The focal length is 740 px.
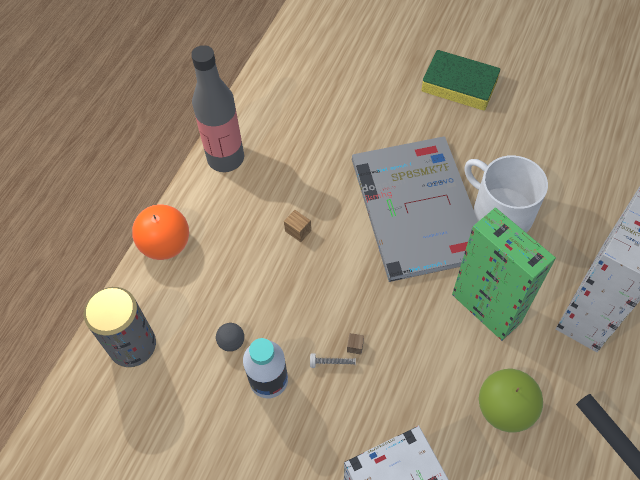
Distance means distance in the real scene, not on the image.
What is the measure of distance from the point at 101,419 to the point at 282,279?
0.310m

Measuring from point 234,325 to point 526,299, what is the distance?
383 mm

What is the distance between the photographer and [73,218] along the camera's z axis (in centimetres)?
203.5

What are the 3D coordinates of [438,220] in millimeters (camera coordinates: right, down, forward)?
(176, -29, 1101)

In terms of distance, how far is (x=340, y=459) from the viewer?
94.6 cm

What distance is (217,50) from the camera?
7.654ft

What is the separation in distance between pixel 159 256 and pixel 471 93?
1.831 feet

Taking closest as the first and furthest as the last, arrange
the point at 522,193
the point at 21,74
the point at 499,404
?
the point at 499,404, the point at 522,193, the point at 21,74

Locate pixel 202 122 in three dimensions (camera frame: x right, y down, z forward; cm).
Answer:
(-16.9, -16.9, 107.1)

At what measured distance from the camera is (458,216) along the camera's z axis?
3.622 ft

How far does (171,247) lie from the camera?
1.049 metres

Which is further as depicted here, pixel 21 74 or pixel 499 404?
pixel 21 74

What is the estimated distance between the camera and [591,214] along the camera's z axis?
111.8cm

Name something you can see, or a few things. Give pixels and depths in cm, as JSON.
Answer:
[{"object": "ball", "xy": [230, 337], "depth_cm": 99.2}, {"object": "mug", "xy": [509, 188], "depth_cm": 113.7}]

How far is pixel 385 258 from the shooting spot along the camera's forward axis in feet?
3.516

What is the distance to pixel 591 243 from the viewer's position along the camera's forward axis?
1.093m

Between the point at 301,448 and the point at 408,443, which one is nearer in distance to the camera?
the point at 408,443

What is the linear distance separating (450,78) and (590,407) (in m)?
0.576
